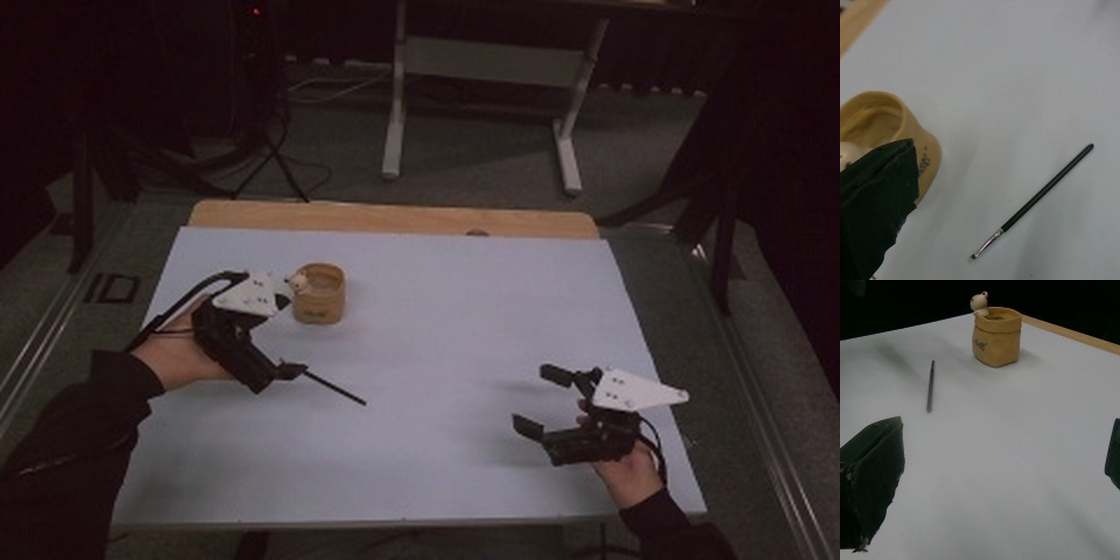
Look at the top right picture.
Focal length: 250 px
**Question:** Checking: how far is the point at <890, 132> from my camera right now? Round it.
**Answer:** 25 centimeters

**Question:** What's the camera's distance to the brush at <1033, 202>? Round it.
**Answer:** 22 centimeters

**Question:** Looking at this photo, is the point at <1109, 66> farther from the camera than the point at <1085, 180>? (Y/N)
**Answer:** Y

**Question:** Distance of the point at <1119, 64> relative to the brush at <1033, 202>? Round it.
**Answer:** 18 centimeters

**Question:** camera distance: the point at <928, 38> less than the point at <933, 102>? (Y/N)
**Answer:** N

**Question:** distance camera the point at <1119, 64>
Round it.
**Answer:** 27 centimeters

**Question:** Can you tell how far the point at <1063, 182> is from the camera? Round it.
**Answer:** 22 centimeters

